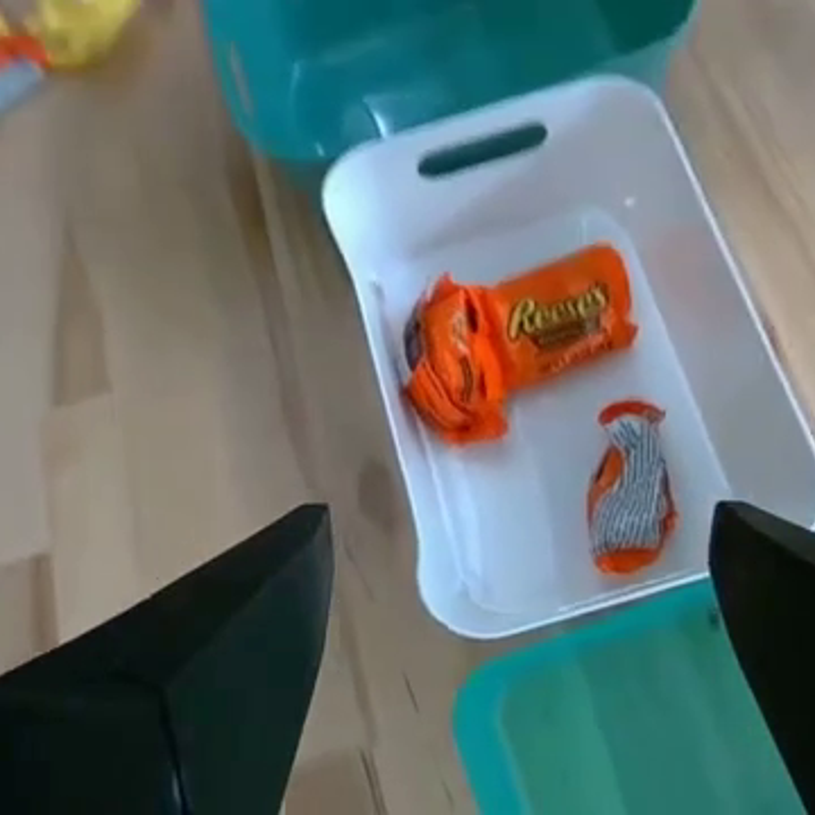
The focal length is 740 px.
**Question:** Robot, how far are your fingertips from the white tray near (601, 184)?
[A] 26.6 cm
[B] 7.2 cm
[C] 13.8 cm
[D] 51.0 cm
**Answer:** [A] 26.6 cm

